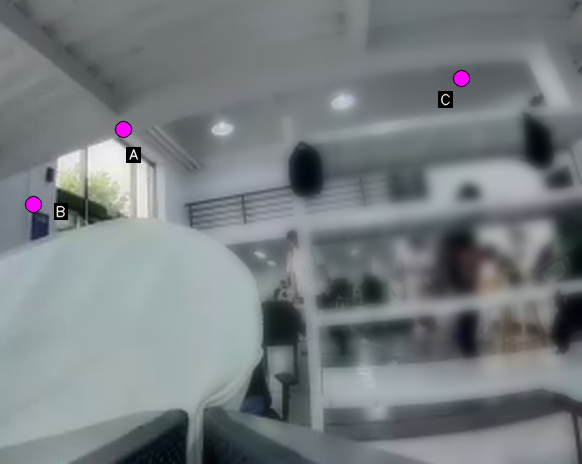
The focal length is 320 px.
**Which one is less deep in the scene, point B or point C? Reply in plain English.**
Comparing point B and point C, the smaller distance from the camera belongs to point B.

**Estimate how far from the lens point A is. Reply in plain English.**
The distance from the camera to point A is 2.47 meters.

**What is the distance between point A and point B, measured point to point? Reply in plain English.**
As the crow flies, point A to point B is 2.14 meters.

